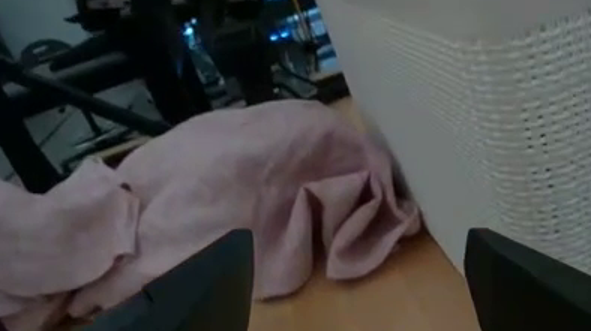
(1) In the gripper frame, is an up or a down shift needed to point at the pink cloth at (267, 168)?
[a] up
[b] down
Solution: b
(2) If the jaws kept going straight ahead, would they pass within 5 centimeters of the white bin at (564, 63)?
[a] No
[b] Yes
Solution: a
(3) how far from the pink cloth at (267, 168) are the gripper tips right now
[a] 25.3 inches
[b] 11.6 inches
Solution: b
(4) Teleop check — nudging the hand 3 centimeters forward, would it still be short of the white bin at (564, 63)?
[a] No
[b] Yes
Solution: b
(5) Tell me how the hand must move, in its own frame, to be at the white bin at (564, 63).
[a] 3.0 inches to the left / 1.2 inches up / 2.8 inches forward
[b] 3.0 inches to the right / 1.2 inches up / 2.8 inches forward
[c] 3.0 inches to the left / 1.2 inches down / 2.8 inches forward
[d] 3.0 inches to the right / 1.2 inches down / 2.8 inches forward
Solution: b
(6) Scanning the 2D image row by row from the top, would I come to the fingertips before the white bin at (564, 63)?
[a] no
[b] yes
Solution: a
